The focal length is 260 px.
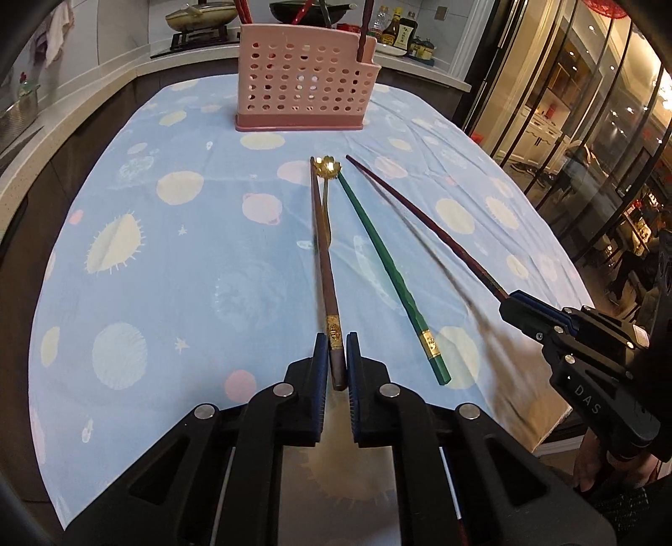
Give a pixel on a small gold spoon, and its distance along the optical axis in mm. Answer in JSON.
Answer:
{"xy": [329, 167], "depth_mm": 244}

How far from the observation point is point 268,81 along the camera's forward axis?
238 mm

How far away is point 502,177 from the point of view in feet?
1.251

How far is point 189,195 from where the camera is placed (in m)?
0.201

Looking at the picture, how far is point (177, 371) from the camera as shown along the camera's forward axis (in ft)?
0.406

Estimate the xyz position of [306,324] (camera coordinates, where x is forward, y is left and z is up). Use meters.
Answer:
(0.159, 0.019, -0.032)

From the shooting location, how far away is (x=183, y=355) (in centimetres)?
13.0

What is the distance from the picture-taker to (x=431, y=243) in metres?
0.225

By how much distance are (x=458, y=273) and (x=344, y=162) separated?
0.557 ft

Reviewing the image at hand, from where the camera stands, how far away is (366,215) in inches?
8.84

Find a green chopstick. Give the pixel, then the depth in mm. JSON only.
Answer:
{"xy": [395, 277], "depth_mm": 192}

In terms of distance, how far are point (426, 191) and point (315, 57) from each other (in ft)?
0.692

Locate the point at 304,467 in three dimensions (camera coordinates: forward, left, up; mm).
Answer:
(110, 17, -105)

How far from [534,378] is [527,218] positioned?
26.5 centimetres

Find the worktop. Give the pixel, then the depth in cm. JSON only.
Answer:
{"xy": [168, 272], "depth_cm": 15.7}

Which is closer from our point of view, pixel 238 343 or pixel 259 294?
pixel 238 343

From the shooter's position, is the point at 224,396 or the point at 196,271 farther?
the point at 196,271

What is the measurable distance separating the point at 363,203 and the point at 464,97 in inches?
45.24

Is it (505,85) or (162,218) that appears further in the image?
(505,85)

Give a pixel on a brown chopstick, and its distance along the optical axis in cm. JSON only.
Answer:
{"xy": [321, 234], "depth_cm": 19.6}

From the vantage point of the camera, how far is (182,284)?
0.510 feet
